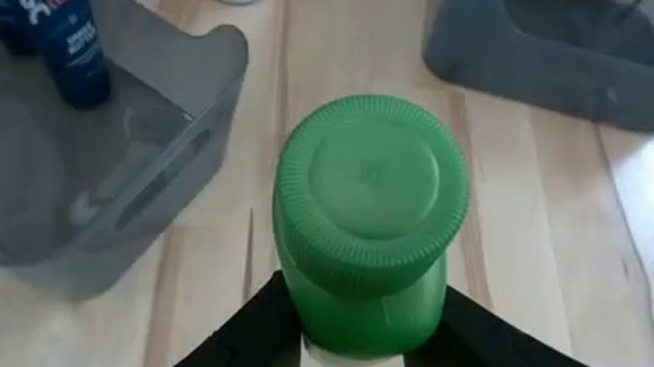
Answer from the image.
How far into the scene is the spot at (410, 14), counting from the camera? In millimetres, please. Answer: 369 mm
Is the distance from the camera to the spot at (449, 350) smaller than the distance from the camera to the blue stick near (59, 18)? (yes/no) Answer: yes
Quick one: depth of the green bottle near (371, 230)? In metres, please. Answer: 0.057 m
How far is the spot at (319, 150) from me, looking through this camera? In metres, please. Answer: 0.060 m
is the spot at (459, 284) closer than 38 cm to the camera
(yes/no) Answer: yes
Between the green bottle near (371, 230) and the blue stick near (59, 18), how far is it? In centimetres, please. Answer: 23.0 cm
